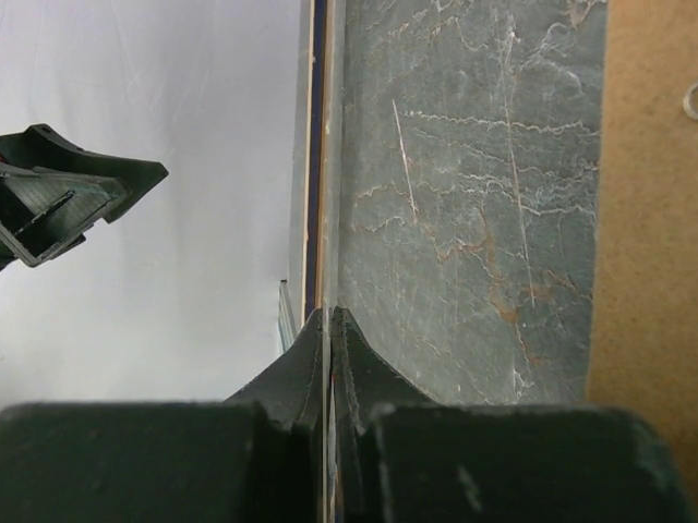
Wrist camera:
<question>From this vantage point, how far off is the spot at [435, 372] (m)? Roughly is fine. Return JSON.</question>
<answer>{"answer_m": 0.20}</answer>
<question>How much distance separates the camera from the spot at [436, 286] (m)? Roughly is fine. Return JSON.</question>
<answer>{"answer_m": 0.19}</answer>
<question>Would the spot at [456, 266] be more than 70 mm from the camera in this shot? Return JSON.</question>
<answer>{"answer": true}</answer>
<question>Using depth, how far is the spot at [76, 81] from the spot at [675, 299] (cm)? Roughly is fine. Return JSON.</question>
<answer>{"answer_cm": 66}</answer>
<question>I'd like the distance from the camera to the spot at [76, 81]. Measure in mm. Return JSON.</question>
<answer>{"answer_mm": 562}</answer>
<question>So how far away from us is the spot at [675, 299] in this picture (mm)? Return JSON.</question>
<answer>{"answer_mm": 73}</answer>
